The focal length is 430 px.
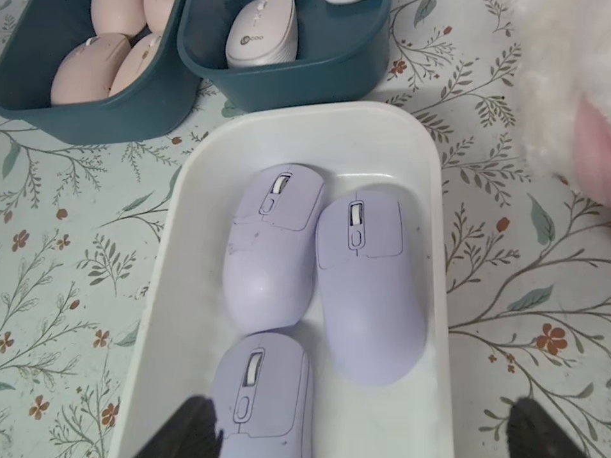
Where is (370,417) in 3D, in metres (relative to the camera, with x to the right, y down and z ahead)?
(0.040, 0.101, 0.258)

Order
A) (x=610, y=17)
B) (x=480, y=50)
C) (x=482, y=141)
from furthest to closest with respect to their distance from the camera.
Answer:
(x=480, y=50), (x=482, y=141), (x=610, y=17)

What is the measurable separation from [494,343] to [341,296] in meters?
0.093

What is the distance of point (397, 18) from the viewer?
1.161 ft

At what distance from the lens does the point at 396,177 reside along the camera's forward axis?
0.981ft

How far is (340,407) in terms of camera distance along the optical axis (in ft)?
0.873

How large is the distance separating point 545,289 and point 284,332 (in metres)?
0.166

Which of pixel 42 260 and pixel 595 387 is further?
pixel 42 260

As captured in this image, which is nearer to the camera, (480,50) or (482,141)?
(482,141)

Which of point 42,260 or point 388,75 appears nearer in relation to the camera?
point 388,75

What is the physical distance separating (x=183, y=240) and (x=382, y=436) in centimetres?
16.0

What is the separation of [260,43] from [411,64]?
0.410ft

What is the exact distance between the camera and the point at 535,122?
0.727ft

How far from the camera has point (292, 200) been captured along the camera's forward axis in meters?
0.289

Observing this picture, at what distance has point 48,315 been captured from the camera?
364mm

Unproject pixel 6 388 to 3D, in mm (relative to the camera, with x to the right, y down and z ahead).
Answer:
(-210, 104, 352)

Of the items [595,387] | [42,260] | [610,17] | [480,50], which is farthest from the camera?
[42,260]

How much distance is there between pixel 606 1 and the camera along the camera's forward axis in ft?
0.413

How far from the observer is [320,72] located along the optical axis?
11.74 inches

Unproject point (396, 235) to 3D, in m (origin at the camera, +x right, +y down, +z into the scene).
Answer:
(0.057, 0.003, 0.259)

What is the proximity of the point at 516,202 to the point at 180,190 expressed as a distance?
216 millimetres

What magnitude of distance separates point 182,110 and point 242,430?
248 millimetres

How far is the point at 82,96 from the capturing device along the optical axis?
404 millimetres
